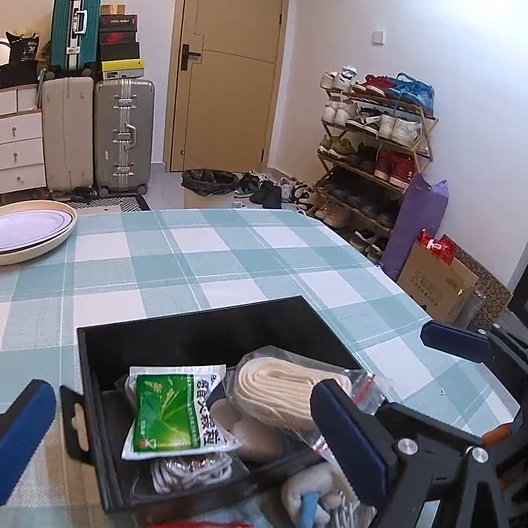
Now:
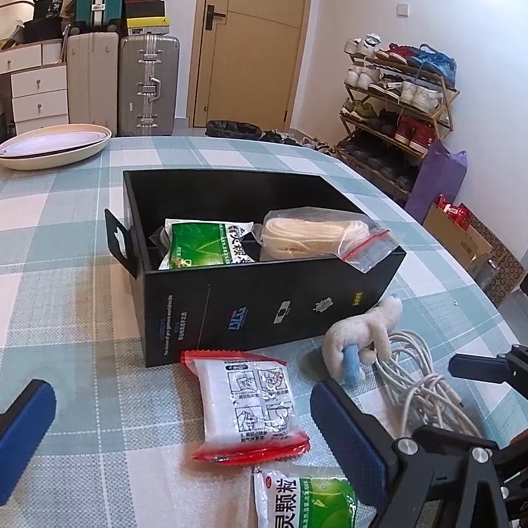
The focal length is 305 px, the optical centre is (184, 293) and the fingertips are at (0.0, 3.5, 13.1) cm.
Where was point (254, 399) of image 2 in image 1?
out of view
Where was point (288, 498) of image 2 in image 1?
out of view
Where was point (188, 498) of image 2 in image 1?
out of view
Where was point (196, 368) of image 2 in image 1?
out of view
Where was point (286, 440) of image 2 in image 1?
out of view
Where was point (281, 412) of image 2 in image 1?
out of view
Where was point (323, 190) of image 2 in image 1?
[303, 317]
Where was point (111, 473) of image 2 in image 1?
out of view
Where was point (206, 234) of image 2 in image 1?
[173, 396]
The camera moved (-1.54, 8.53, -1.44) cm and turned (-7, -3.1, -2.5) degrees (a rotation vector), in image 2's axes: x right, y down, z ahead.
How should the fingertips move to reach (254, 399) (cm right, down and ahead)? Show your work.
Same point in image 1: out of view, so can't triangulate
Depth by eye ~ 13.9 cm
Right of the camera ~ 3.4 cm
Down from the camera ~ 5.2 cm
Offset = (right, down, depth) - fingertips = (3.4, 5.2, 13.9) - (0.0, 3.5, 13.1) = (3.4, 1.7, 0.8) cm
Between the fingers? no
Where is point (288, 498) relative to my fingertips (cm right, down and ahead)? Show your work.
Same point in image 1: out of view, so can't triangulate
Depth by eye ~ 11.8 cm
Right of the camera ~ 5.1 cm
Down from the camera ~ 10.0 cm
Offset = (right, down, depth) - fingertips = (5.1, 10.0, 11.8) - (0.0, 3.5, 13.1) = (5.1, 6.5, -1.3) cm
Between the fingers? no
